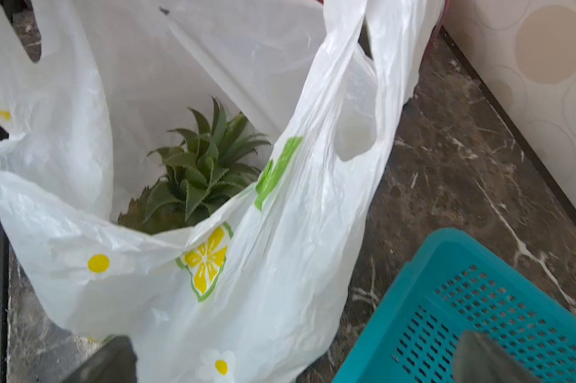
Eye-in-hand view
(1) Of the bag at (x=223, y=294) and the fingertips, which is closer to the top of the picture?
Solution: The bag at (x=223, y=294)
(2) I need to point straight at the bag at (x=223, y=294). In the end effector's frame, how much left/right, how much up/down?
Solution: 5.2 cm left / 9.3 cm down
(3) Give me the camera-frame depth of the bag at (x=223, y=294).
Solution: Approximately 23.2 cm
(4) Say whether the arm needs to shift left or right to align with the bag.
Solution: Left
